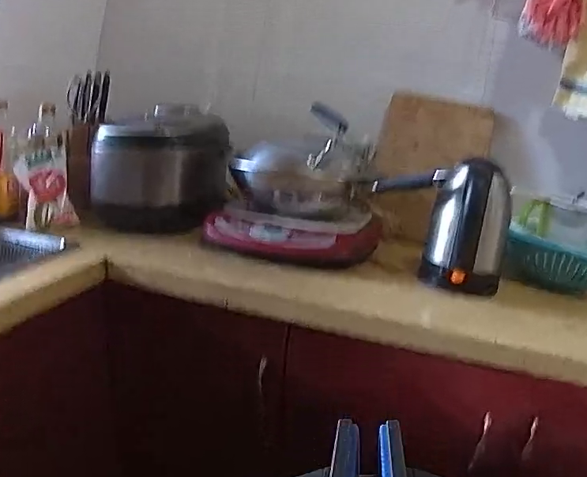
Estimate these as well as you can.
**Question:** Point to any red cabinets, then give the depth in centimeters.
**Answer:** column 178, row 407, 82.7 centimeters

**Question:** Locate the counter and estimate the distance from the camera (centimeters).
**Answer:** column 449, row 312, 69.5 centimeters

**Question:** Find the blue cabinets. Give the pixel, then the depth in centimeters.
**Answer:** Not in frame.

